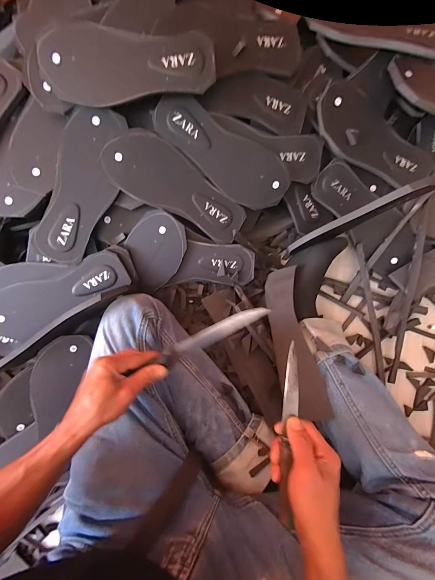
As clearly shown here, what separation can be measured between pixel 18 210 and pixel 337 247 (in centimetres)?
55.1

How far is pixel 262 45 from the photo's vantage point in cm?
43.1

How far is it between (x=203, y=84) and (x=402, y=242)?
0.448 meters

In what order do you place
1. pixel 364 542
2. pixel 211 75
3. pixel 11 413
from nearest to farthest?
pixel 364 542 < pixel 211 75 < pixel 11 413

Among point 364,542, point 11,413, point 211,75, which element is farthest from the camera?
point 11,413

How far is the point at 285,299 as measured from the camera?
0.483 m

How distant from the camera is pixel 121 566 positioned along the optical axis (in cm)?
37.3

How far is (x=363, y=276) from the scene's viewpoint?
52.3 centimetres

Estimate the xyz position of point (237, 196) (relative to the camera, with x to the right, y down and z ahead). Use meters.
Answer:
(0.035, -0.168, 0.484)

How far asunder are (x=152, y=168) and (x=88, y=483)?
0.479 meters

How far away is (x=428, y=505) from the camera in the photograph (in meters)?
0.326

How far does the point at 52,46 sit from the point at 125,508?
644 mm

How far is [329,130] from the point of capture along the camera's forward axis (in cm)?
47.8

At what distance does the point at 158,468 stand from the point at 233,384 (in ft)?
0.550

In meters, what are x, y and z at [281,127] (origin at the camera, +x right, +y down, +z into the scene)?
(0.112, -0.284, 0.471)

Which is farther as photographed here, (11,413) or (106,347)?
(11,413)

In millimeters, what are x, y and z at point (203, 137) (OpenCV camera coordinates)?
(-23, -251, 444)

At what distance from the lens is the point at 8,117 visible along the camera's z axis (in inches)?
16.77

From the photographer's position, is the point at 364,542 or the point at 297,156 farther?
the point at 297,156

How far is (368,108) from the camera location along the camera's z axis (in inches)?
18.53

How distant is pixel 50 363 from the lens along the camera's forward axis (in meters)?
0.463

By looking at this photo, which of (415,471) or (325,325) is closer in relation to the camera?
(415,471)

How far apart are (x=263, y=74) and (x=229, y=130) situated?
105 millimetres
